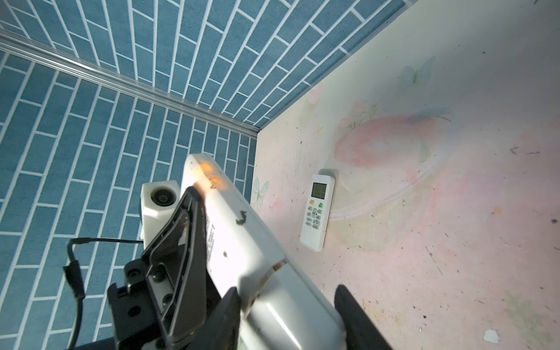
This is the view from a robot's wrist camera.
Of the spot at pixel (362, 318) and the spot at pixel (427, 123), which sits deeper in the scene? The spot at pixel (427, 123).
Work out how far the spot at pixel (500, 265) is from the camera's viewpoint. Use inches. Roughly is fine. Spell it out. Seven inches.
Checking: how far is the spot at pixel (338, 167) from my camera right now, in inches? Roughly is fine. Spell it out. Fourteen inches.
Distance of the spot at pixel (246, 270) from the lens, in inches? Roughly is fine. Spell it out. Four inches.
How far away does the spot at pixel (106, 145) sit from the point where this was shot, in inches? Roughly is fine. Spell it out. Twenty-one inches.
